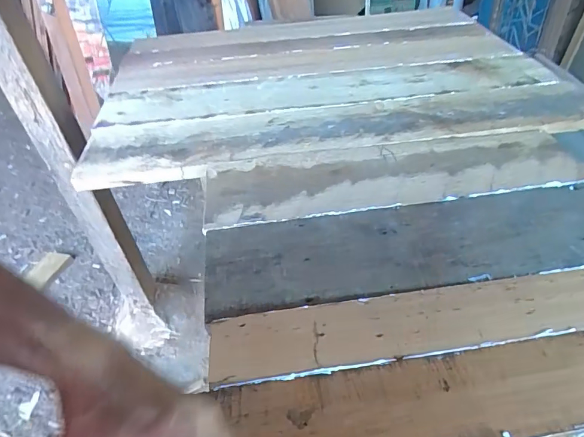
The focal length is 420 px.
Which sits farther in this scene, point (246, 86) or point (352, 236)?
point (246, 86)

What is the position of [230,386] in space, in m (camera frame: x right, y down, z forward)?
(-0.066, 0.181, 0.442)

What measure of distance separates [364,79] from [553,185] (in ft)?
1.851

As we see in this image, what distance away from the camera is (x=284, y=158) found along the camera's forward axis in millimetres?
785

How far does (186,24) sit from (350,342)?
85.14 inches

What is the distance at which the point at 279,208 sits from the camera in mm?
677

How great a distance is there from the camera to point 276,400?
424mm

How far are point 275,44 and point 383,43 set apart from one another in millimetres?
327

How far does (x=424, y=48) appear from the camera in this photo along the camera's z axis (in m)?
1.203

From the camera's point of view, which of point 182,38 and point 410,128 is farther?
point 182,38

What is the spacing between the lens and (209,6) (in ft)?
7.092

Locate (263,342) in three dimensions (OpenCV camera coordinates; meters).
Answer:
(-0.033, 0.145, 0.479)

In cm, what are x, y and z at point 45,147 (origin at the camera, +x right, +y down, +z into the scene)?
(-63.6, -18.2, 112.3)

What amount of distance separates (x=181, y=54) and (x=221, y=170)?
0.705 m

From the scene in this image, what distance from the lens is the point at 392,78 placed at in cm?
108.6

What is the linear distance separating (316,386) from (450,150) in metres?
0.551

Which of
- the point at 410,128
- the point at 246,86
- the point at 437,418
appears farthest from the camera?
the point at 246,86

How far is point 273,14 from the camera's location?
2.499 m

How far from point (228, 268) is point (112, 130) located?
0.524 metres

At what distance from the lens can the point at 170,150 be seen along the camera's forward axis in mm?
851

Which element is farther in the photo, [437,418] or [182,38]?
[182,38]

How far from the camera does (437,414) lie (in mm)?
402

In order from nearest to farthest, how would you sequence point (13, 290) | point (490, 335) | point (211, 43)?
point (13, 290), point (490, 335), point (211, 43)
